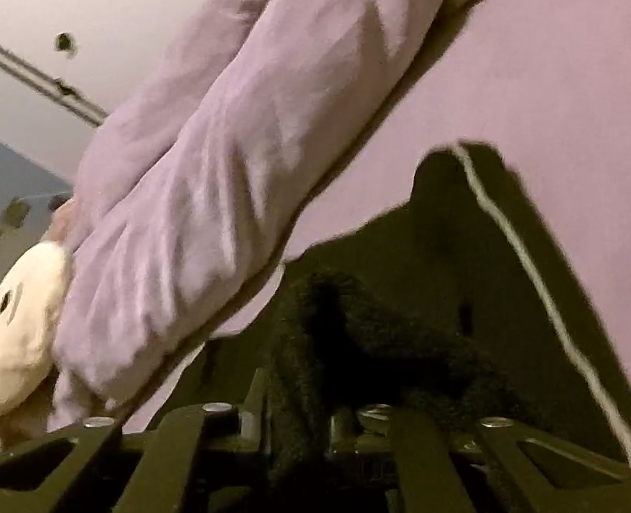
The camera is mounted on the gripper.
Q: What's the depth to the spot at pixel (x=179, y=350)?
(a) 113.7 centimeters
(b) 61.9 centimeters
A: (b)
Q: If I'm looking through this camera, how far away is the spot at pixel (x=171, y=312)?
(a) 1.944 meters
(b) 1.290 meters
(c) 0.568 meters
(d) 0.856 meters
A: (c)
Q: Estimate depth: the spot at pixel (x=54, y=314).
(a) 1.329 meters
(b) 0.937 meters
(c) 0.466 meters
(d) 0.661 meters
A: (d)
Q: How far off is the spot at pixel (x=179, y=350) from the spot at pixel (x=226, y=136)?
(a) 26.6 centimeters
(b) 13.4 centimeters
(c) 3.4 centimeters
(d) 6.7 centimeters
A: (a)
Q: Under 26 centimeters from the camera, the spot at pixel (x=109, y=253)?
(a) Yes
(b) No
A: (b)
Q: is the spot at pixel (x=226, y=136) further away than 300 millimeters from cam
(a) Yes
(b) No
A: (a)
